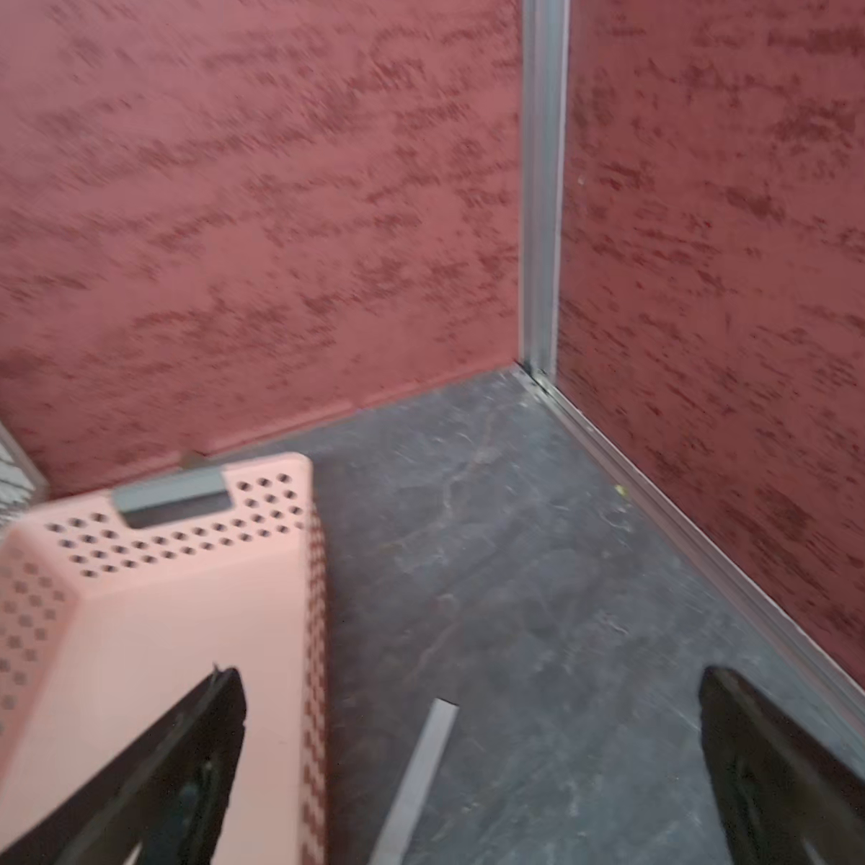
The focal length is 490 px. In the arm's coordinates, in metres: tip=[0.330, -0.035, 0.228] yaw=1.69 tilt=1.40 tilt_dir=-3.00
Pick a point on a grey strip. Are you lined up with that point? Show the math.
Grey strip: at (424, 764)
Spot straight below the gripper: below the image
Error right in the image ≈ -0.051 m
Error up in the image ≈ 0.073 m
Image right, in the arm's axes = (cos(yaw), sin(yaw)) = (cos(1.69), sin(1.69)) = (-0.119, 0.993)
Image up, in the arm's axes = (-sin(yaw), cos(yaw)) = (-0.993, -0.119)
Move = error right × image right + error up × image up = -0.051 × (-0.119, 0.993) + 0.073 × (-0.993, -0.119) = (-0.066, -0.059) m
New position = tip + move = (0.330, -0.035) + (-0.066, -0.059) = (0.264, -0.094) m
Length of the move = √((-0.066)² + (-0.059)²) = 0.089 m
Lined up (within 0.02 m)? 0.089 ≥ 0.02, so no
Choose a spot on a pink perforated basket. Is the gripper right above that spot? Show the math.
Pink perforated basket: at (184, 525)
Spot straight below the gripper: below the image
Error right in the image ≈ -0.237 m
Error up in the image ≈ 0.208 m
Image right, in the arm's axes = (cos(yaw), sin(yaw)) = (cos(1.69), sin(1.69)) = (-0.119, 0.993)
Image up, in the arm's axes = (-sin(yaw), cos(yaw)) = (-0.993, -0.119)
Move = error right × image right + error up × image up = -0.237 × (-0.119, 0.993) + 0.208 × (-0.993, -0.119) = (-0.178, -0.260) m
New position = tip + move = (0.330, -0.035) + (-0.178, -0.260) = (0.152, -0.295) m
Length of the move = √((-0.178)² + (-0.260)²) = 0.315 m
Lined up (within 0.02 m)? 0.315 ≥ 0.02, so no
